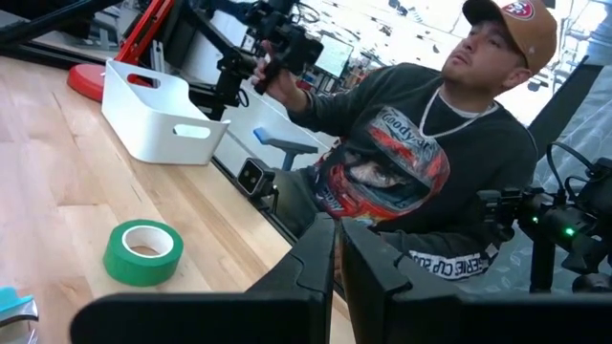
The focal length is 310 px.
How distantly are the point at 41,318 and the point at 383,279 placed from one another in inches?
9.71

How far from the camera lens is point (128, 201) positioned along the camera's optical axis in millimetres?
326

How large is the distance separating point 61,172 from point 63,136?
7.4 centimetres

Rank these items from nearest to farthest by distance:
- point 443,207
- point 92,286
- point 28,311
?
point 28,311
point 92,286
point 443,207

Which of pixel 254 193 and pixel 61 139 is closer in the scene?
pixel 61 139

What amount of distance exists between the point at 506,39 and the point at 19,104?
2.255ft

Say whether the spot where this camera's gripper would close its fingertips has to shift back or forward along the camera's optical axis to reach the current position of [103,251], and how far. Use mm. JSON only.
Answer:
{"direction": "forward", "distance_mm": 154}

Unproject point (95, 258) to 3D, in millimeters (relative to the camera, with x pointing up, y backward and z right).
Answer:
(-69, -255, -177)

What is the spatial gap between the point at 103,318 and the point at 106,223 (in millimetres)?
305

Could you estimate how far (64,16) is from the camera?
600mm

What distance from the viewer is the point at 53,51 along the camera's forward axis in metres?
0.60

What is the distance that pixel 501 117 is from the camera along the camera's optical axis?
0.53 meters

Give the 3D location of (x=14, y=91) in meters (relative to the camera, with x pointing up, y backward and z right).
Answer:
(0.110, -0.402, -0.385)

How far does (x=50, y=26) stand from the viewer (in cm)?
59.1

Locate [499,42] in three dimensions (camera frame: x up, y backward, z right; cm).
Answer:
(21.2, -48.8, 30.4)

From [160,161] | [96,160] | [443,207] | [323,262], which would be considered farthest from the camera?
[443,207]

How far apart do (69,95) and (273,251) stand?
0.41 metres

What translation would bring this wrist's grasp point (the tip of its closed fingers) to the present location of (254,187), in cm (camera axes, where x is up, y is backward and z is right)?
(0.0, -36.0, -9.2)

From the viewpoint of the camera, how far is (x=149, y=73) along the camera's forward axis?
1.737 feet

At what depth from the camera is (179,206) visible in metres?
0.36

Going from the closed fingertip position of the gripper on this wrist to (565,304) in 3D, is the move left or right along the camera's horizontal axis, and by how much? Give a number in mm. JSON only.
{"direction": "right", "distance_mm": 19}

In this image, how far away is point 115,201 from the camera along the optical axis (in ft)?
1.04

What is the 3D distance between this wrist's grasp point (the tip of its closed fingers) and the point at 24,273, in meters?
0.24

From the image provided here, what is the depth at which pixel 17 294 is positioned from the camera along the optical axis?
20.5 cm

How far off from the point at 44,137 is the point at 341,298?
15.20 inches

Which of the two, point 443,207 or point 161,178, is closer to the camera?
point 161,178
